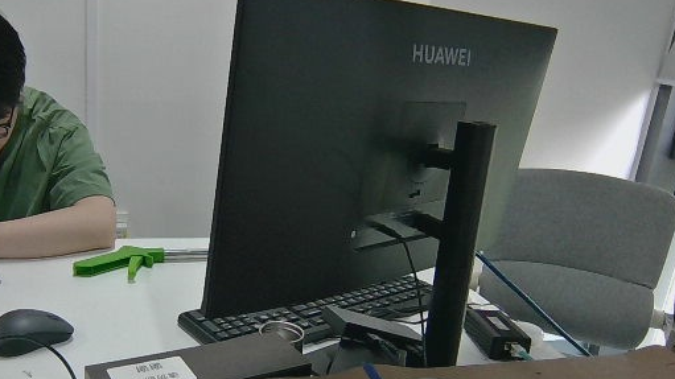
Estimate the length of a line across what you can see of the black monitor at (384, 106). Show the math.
Actual span ≈ 31.0 cm
Edges: (363, 284), (398, 1)
Span in pixels = √((398 − 363)² + (284 − 1)²) = 285 px
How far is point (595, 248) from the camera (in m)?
1.554
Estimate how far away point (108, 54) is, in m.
2.223
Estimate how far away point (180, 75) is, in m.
2.319
